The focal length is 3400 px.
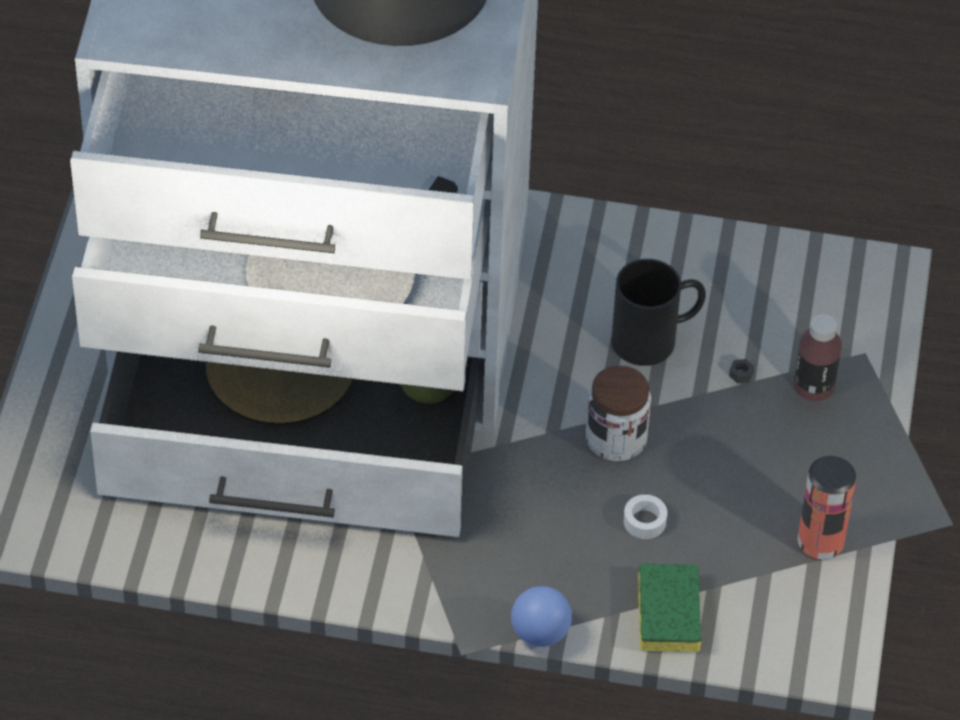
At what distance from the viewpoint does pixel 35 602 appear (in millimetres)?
4918

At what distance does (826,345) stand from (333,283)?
0.604 metres

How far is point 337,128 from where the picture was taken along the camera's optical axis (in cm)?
367.7

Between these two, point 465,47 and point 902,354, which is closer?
point 465,47

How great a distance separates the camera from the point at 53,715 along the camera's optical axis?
4800 millimetres

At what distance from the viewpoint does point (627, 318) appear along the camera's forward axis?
3.970m

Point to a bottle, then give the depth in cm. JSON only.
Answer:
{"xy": [818, 359], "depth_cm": 393.8}

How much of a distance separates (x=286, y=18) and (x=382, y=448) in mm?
575

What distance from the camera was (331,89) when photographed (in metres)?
3.537

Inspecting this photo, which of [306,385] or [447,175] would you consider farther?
[306,385]

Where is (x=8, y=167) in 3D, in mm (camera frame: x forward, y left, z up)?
(5434, 753, 307)

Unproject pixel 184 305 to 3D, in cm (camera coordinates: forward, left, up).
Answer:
(358.0, 31.1, 5.7)

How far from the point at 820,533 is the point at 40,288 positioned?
987mm

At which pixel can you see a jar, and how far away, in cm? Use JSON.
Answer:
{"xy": [618, 413], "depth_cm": 386.6}

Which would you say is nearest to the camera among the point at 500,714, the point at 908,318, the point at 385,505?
the point at 385,505

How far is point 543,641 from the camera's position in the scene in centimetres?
374.1

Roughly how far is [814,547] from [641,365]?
0.334m

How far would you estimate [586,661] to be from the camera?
12.359 feet

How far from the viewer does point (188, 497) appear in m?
3.857
